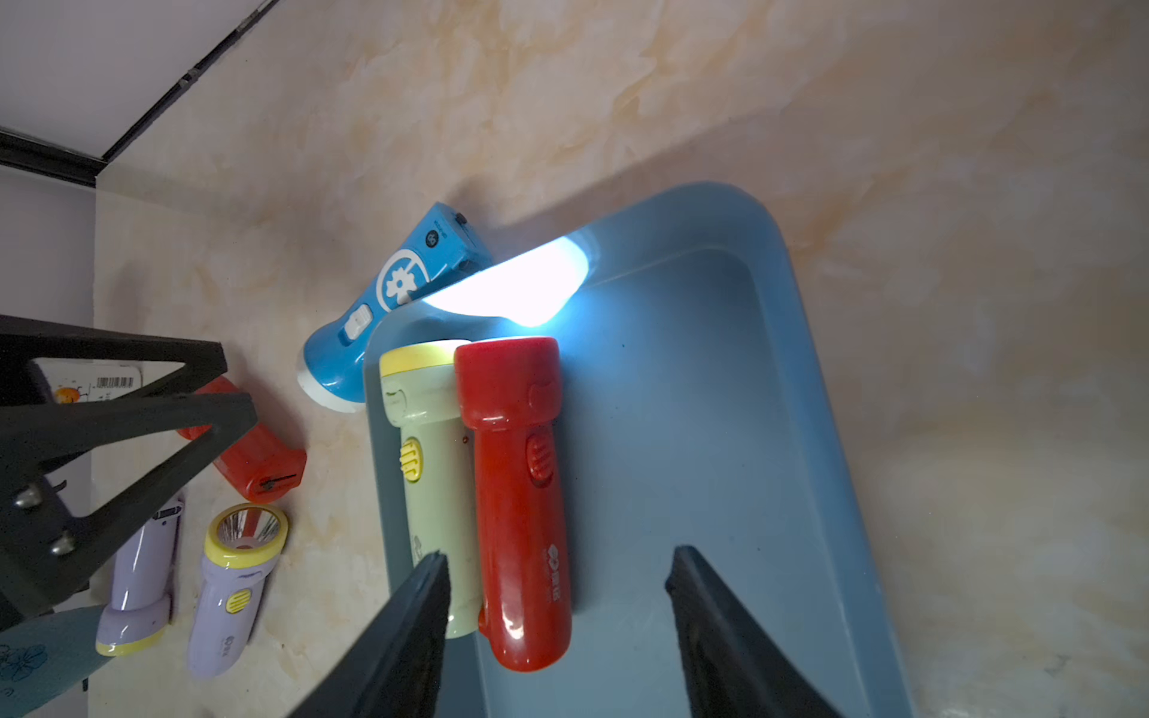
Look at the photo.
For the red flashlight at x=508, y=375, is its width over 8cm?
No.

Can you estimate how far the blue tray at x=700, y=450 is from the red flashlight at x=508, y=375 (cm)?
Around 8.3cm.

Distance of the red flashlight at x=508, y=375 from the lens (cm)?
Approximately 16.1cm.

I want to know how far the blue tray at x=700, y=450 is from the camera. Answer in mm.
164mm or so.

